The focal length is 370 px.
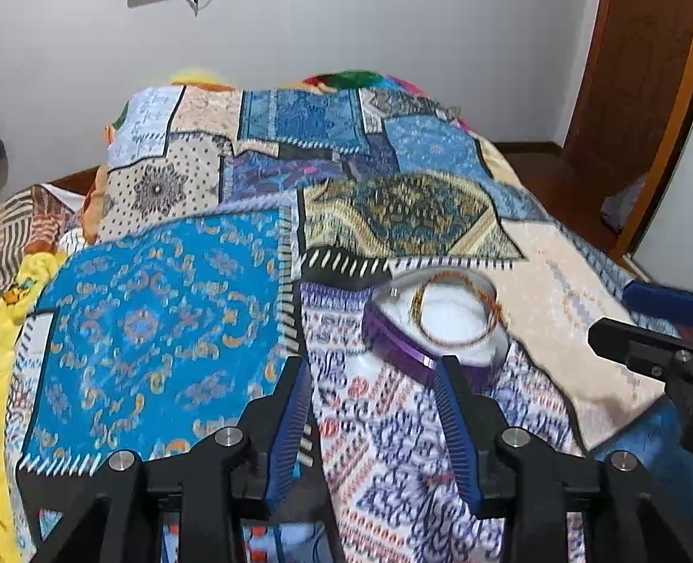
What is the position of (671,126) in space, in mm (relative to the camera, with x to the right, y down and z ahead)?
(1026, -495, 762)

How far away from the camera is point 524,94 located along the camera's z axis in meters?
1.71

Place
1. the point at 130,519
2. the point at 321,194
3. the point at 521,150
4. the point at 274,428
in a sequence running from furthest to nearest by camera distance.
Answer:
the point at 521,150, the point at 321,194, the point at 274,428, the point at 130,519

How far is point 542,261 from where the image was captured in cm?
35.5

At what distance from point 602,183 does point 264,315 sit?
2.11 meters

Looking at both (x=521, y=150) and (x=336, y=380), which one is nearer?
(x=336, y=380)

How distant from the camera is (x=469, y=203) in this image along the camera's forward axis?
15.93 inches

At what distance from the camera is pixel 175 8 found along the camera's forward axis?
0.96 meters

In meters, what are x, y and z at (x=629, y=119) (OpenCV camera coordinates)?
(1.440, -0.834, 1.363)

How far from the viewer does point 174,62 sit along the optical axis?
1.11 meters

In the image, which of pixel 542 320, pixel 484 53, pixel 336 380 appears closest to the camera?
pixel 336 380

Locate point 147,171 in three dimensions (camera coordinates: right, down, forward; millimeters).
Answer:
(-329, -176, 526)

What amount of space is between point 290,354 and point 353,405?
2.13 inches

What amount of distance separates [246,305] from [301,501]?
15.3 centimetres

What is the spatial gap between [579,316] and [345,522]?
0.28 m

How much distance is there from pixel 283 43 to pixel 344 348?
54.11 inches

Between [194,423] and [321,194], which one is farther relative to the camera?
[321,194]

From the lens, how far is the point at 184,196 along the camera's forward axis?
0.53 metres

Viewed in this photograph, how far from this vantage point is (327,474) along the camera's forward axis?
19.5cm

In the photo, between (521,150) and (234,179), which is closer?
(234,179)

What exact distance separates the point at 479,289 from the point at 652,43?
1976mm

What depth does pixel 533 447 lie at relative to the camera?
0.07 meters

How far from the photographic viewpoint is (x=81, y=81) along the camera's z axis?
98.7cm
